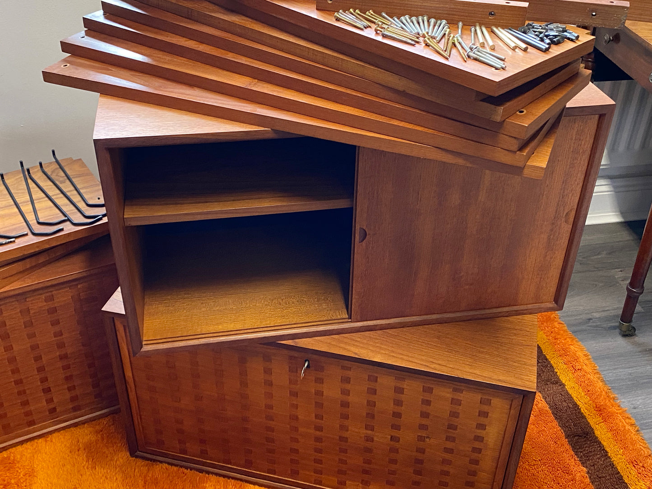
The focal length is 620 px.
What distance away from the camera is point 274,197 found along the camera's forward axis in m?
0.91

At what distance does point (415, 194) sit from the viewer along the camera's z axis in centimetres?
90

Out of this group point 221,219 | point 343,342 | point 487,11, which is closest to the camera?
point 487,11

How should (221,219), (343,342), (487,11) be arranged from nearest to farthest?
1. (487,11)
2. (343,342)
3. (221,219)

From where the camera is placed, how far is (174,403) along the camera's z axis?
1.17 metres

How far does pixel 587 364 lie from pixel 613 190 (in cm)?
71

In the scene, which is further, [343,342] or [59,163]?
[59,163]

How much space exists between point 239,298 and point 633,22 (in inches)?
40.2

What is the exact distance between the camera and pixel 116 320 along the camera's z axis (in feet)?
3.62

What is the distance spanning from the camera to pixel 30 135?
1485 millimetres

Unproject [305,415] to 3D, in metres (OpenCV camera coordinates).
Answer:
(-0.04, 0.31, 1.12)

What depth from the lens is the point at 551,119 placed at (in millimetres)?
821

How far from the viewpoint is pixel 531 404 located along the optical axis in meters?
0.99

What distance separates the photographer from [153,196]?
916mm

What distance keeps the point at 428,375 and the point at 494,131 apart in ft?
1.42

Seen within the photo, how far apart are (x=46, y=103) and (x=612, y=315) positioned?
1517mm

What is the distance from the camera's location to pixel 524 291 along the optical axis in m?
1.05

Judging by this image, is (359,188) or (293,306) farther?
(293,306)

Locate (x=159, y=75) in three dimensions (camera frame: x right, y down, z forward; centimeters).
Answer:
(-23, -24, 87)

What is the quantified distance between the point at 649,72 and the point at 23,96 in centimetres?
137

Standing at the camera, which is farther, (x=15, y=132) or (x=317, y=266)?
(x=15, y=132)

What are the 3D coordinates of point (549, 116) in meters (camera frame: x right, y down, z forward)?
(0.28, -0.16, 0.77)

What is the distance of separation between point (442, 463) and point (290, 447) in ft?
0.93
